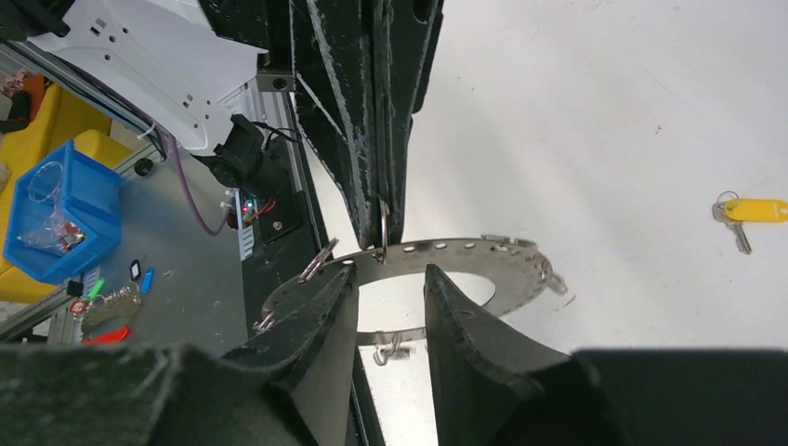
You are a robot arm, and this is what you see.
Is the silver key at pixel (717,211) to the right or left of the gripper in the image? Right
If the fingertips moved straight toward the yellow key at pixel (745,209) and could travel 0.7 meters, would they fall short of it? No
